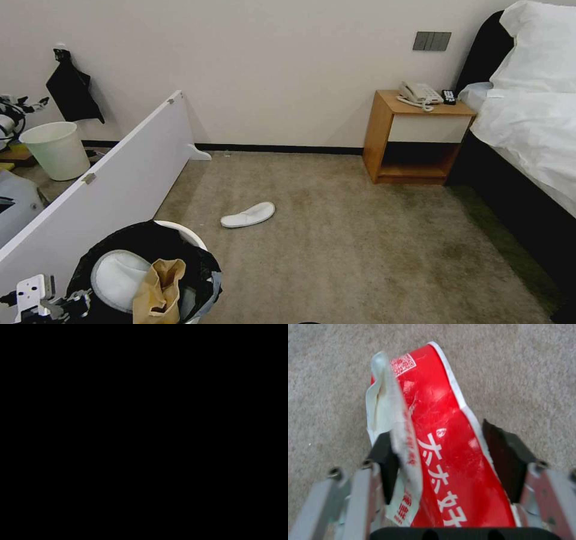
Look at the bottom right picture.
How far apart are the wrapper at [444, 444] and the point at [354, 358] in real space, point to point? Use a full sentence.
The vector from the wrapper at [444, 444] to the point at [354, 358] has a length of 162 mm.
Say how much deeper the wrapper at [444, 444] sits than the point at [516, 490]. Use a full sentence.
The difference in camera distance, the wrapper at [444, 444] minus the point at [516, 490], is 28 mm.
How far apart, point to point, are the point at [516, 490] and the point at [331, 367]? Use a full sentence.
The point at [331, 367] lies at a distance from the point at [516, 490] of about 241 mm.
nearer the camera? the point at [456, 449] or the point at [354, 358]
Use a full sentence.
Looking at the point at [456, 449] and the point at [354, 358], the camera sits closer to the point at [456, 449].
Please report the distance between the lens and the point at [331, 367]. Use a full sentence.
The camera is separated from the point at [331, 367] by 201 mm.
Of the point at [333, 351] and the point at [365, 442], which one is farther from the camera? Use a full sentence.
In this photo, of the point at [365, 442] and the point at [333, 351], the more distant one is the point at [333, 351].
Please report the distance between the lens and the point at [329, 335]. Use a full sentence.
The distance from the camera to the point at [329, 335] is 221 mm.
Find the real distance, not the image one, between the point at [329, 335] and the point at [365, 442]. Use a full sentence.
As the crow flies, the point at [329, 335] to the point at [365, 442] is 158 mm.
